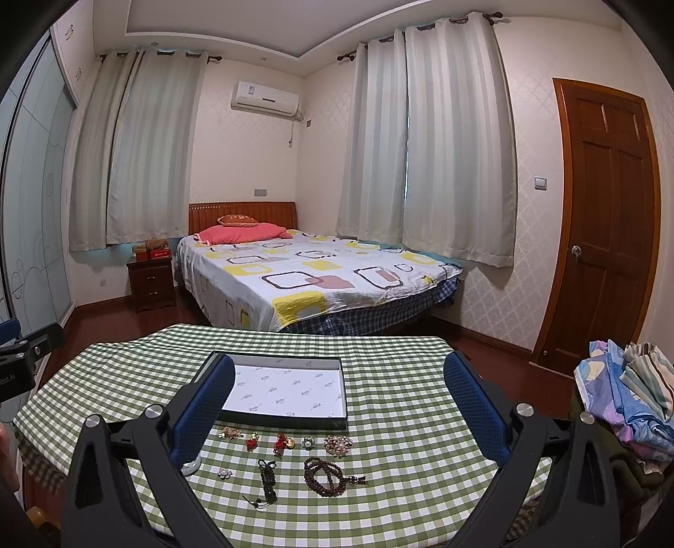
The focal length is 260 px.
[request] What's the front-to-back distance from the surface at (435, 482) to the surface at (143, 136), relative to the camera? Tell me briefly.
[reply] 1.40 m, approximately.
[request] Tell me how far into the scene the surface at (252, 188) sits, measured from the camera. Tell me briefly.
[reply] Looks like 2.85 m.
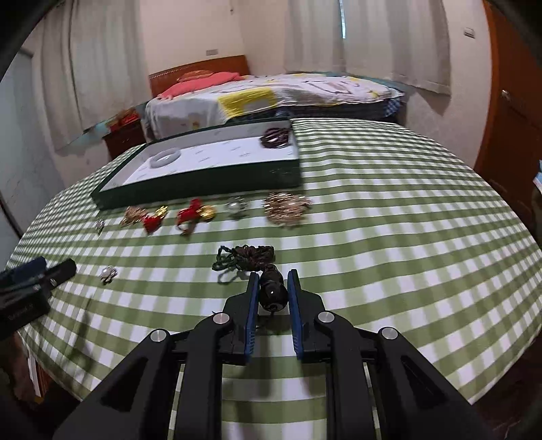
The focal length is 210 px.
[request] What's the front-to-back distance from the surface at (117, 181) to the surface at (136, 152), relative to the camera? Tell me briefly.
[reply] 0.06 m, approximately.
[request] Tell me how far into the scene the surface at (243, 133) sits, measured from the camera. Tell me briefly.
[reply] Looks like 0.39 m.
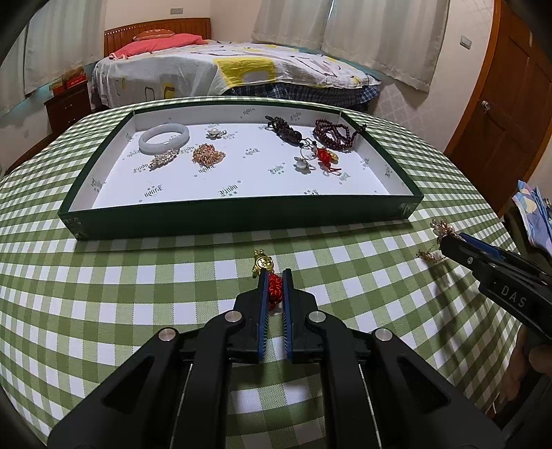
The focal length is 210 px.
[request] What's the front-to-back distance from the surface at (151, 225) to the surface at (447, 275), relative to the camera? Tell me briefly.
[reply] 0.03 m, approximately.
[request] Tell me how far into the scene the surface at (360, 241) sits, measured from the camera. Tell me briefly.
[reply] Looks like 0.17 m.
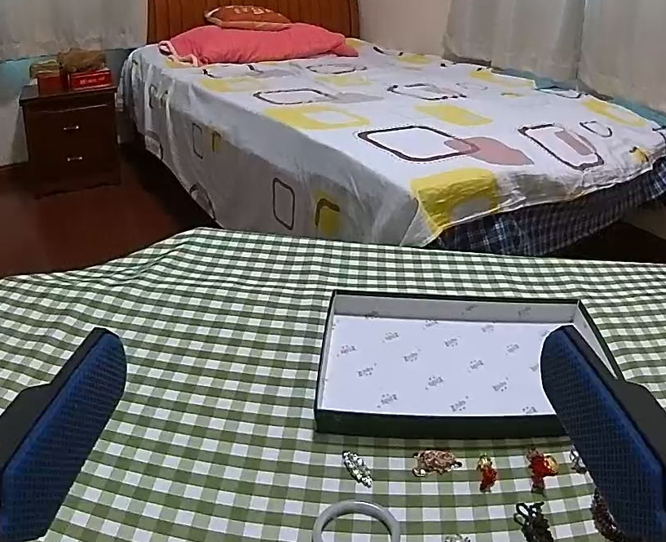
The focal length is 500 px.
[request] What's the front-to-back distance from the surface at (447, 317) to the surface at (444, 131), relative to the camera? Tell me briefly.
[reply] 0.56 m, approximately.
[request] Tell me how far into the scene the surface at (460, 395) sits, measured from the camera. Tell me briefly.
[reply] Looks like 0.53 m.
